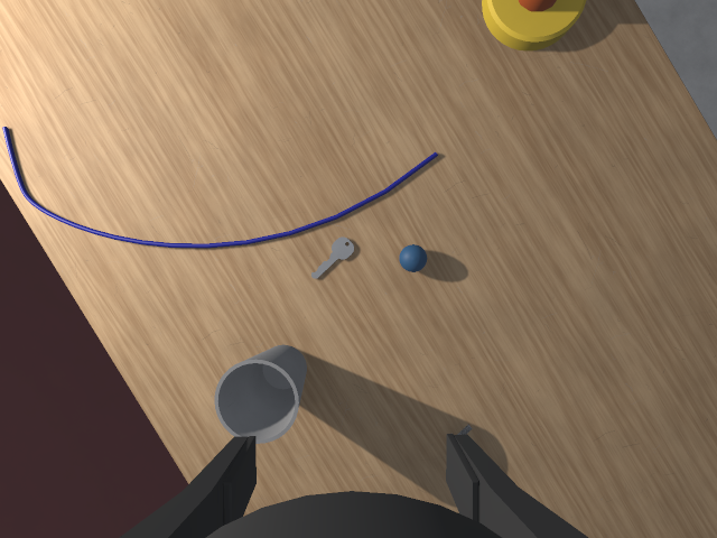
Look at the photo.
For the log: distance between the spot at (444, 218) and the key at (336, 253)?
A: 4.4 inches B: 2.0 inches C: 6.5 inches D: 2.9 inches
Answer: A
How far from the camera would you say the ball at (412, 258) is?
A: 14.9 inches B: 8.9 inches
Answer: A
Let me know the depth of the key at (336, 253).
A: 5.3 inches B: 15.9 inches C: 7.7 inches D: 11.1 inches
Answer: B
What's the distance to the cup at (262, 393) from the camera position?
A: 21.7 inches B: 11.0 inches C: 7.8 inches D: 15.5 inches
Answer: D
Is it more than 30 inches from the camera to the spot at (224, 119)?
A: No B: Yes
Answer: A
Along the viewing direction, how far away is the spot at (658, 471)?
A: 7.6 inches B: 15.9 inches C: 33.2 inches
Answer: B
